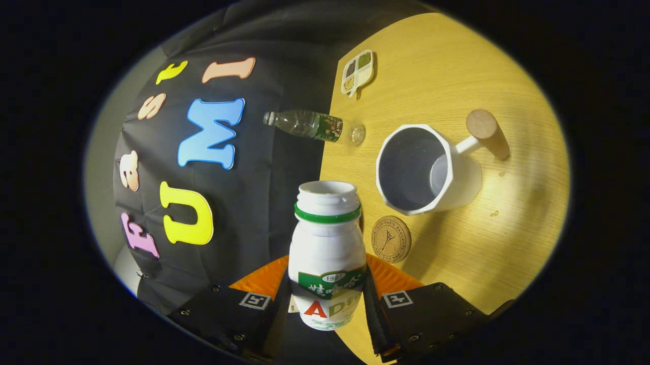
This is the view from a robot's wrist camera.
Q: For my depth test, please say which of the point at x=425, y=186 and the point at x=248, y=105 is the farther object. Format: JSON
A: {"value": "point at x=248, y=105"}
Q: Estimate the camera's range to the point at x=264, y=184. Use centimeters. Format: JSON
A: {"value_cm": 61.5}
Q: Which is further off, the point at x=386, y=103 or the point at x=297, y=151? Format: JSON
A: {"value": "point at x=297, y=151"}
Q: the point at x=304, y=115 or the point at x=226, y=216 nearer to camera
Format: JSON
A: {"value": "point at x=304, y=115"}
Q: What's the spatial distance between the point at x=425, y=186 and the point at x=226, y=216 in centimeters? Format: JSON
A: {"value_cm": 67.7}
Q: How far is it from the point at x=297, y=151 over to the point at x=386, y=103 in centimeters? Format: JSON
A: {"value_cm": 43.9}
